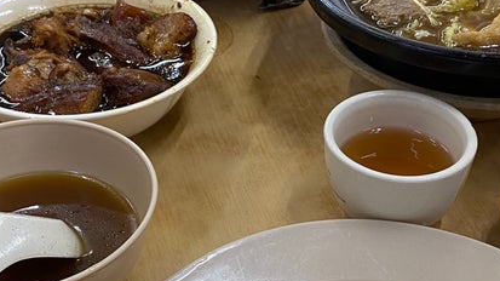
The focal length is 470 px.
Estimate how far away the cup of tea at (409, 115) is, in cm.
25.9
